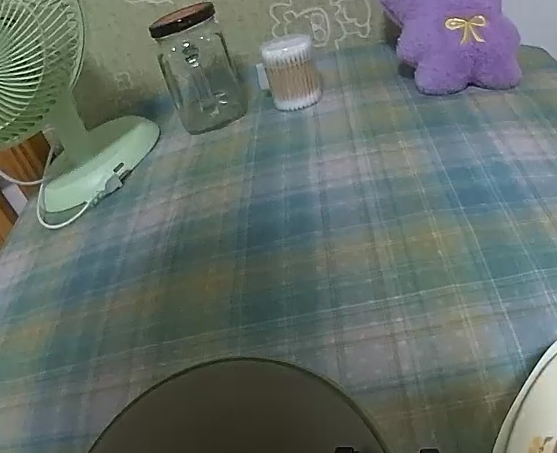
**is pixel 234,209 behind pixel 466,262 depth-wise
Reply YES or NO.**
YES

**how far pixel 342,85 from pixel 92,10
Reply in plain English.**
Roughly 356 millimetres.

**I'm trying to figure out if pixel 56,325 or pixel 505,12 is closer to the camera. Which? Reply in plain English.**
Pixel 56,325 is closer to the camera.

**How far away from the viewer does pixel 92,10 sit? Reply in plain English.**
Roughly 537 millimetres.

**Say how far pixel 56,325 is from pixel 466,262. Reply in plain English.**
Roughly 324 millimetres in a straight line.

